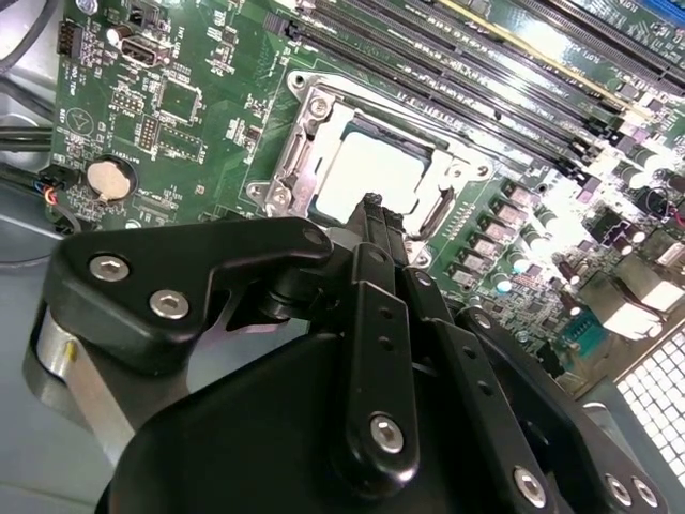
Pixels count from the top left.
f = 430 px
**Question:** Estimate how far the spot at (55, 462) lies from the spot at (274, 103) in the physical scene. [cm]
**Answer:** I get 15.8 centimetres.

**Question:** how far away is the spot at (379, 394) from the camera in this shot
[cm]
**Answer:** Estimated at 6.9 centimetres.

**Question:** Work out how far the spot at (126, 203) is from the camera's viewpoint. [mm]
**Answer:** The camera is 214 millimetres from the spot at (126, 203).

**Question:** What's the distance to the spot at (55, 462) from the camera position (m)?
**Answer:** Roughly 0.141 metres from the viewpoint.

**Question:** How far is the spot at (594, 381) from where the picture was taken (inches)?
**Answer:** About 9.2 inches.

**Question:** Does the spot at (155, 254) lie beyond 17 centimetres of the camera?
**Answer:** no

